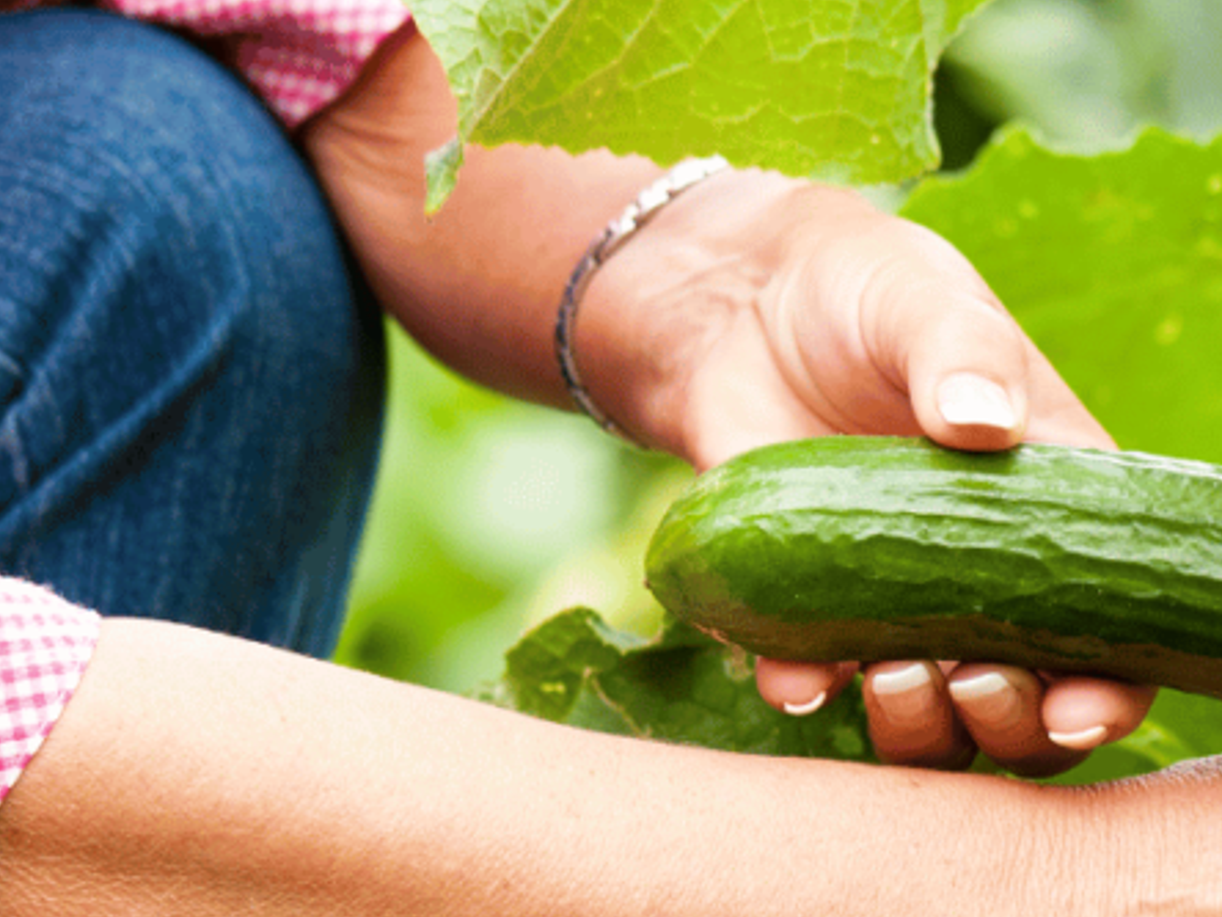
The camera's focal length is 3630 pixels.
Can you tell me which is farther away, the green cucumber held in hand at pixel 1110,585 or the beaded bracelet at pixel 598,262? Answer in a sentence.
For the green cucumber held in hand at pixel 1110,585 versus the beaded bracelet at pixel 598,262, the deeper object is the beaded bracelet.

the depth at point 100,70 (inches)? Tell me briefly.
Measured from the camera, point 100,70 is 30.9 in away.

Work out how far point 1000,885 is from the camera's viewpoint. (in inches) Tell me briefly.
Point 1000,885 has a depth from the camera of 25.1 in.

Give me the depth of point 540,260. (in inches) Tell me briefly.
Point 540,260 lies at roughly 31.7 in from the camera.

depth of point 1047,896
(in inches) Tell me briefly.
The range from the camera to point 1047,896 is 25.2 in.

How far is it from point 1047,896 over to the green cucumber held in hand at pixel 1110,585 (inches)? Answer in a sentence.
The actual distance between point 1047,896 and the green cucumber held in hand at pixel 1110,585 is close to 2.2 in.

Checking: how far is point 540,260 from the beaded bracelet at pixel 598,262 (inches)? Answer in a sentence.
Point 540,260 and the beaded bracelet at pixel 598,262 are 0.9 in apart.

